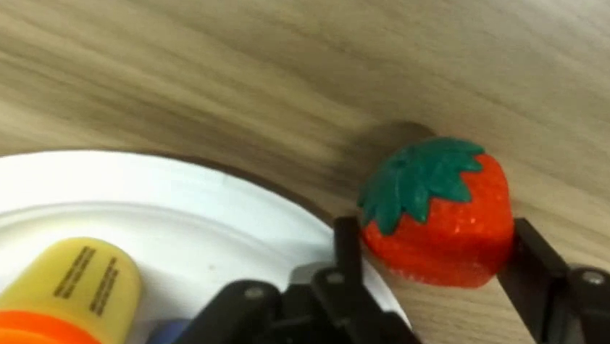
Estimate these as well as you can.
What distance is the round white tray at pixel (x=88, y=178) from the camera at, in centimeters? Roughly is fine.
~16 cm
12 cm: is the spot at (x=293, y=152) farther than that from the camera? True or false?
True
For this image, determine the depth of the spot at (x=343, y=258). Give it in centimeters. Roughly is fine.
~14 cm
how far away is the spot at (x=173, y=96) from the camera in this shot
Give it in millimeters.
~166 mm
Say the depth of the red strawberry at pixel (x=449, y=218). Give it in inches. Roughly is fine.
~6 in
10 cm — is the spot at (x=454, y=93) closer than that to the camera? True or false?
False
